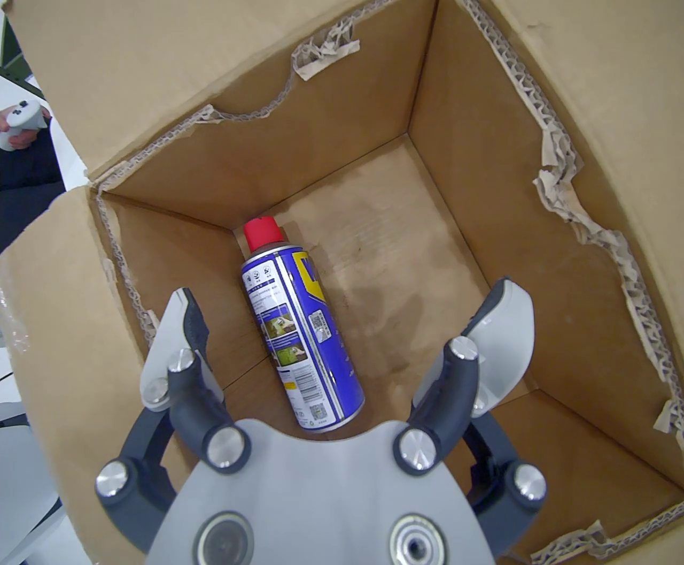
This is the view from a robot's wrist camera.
What's the range from the camera to the glossy red cap near x=262, y=234?
Answer:
Approximately 23.5 cm
In terms of depth, which comes first from the camera: the spray can near x=302, y=331 or point x=574, y=184?
Answer:
Point x=574, y=184
Along the viewing direction, how far away is point x=310, y=340?
Answer:
Approximately 21.0 cm
Estimate depth: point x=337, y=174.
Answer:
Approximately 27.1 cm
Can you tell if point x=460, y=142 is more than 10 cm away from the camera? (yes/no)
Answer:
Yes
Which one is less deep in the scene, point x=127, y=164 or point x=329, y=404?
Answer:
Point x=127, y=164
